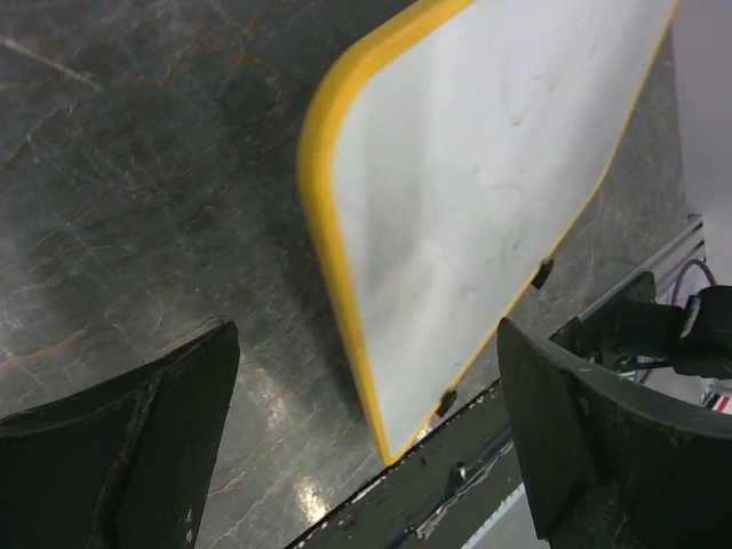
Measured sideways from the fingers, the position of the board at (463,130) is 3.2 centimeters right.
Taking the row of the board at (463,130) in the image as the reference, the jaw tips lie below it.
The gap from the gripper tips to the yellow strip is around 9.0 centimeters.
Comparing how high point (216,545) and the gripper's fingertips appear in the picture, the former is lower.
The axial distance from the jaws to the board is 4.9 centimeters.
